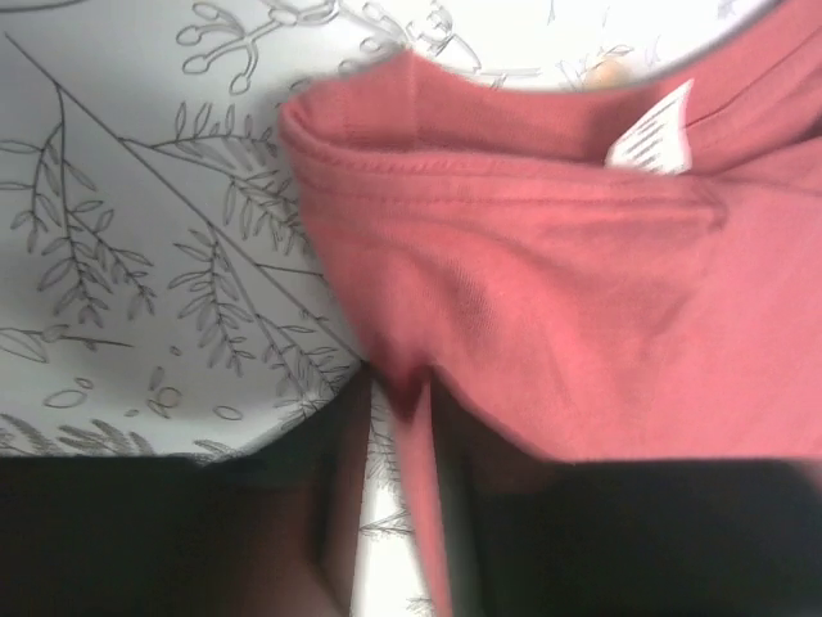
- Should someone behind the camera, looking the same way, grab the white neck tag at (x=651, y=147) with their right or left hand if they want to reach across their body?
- Left.
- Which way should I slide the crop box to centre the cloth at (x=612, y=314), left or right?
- Right.
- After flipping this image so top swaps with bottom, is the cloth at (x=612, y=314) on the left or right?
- Right.
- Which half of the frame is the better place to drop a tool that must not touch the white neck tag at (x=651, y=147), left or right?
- Left.
